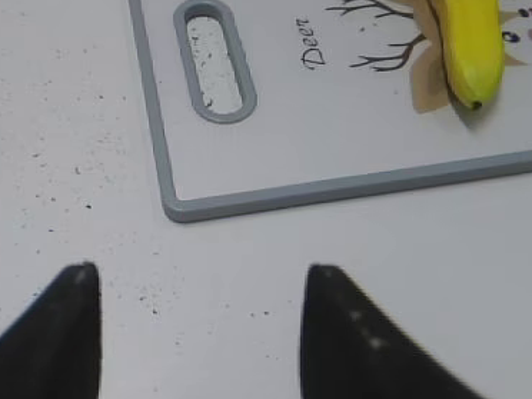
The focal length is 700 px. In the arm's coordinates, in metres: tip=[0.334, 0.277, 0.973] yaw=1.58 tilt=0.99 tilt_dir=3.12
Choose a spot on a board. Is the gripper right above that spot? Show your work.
Board: pixel (155, 95)
Where the gripper would land: below the image
Gap right in the image ≈ -0.013 m
Gap up in the image ≈ 0.217 m
Image right, in the arm's axes = (cos(yaw), sin(yaw)) = (cos(1.58), sin(1.58)) = (-0.009, 1.000)
Image up, in the arm's axes = (-sin(yaw), cos(yaw)) = (-1.000, -0.009)
Move = gap right × image right + gap up × image up = -0.013 × (-0.009, 1.000) + 0.217 × (-1.000, -0.009) = (-0.217, -0.015) m
Goal = tip + move = (0.334, 0.277) + (-0.217, -0.015) = (0.117, 0.262) m
Distance to move = √((-0.217)² + (-0.015)²) = 0.218 m
Lined up (within 0.02 m)? 0.218 ≥ 0.02, so no
